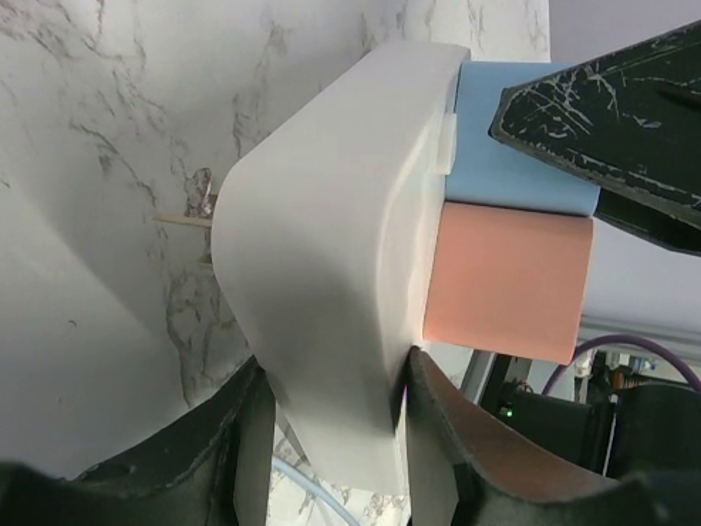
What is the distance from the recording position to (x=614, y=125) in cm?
12.9

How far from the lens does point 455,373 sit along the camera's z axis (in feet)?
1.066

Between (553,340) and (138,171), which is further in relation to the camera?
(553,340)

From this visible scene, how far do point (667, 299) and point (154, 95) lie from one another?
68.6cm

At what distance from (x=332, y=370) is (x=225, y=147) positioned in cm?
6.2

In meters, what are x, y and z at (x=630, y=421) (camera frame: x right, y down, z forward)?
(0.171, 0.097, 0.334)

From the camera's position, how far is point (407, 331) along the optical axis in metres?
0.131

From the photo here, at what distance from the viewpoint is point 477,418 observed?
95 millimetres

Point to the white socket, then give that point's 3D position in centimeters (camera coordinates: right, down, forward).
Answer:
(324, 235), at (-0.4, -0.5, 9.4)

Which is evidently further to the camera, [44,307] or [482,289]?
[482,289]

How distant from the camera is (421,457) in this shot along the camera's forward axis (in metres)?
0.099

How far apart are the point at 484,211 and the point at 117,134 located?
3.81 inches

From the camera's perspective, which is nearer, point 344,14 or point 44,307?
point 44,307

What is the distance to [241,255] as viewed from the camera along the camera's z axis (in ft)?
0.318

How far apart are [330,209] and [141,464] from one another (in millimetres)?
49

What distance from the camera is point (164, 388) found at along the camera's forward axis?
0.130m

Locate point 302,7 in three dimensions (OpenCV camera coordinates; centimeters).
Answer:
(-1.4, -7.1, 15.9)

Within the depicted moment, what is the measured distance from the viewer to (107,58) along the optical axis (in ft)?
0.356
